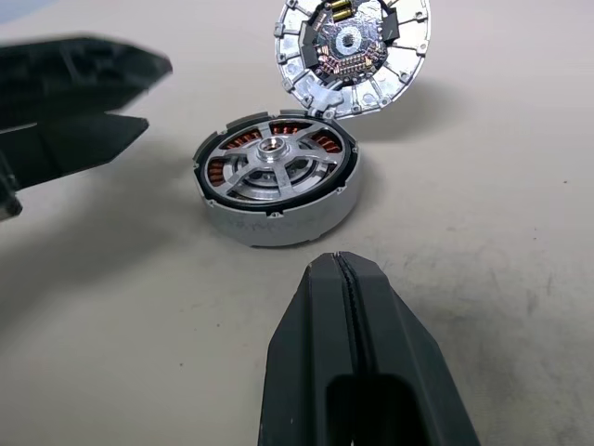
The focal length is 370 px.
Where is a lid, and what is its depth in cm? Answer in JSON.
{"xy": [349, 55], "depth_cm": 22.1}
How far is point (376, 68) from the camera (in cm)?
21.5
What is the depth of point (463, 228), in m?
0.188
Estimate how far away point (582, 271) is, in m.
0.164
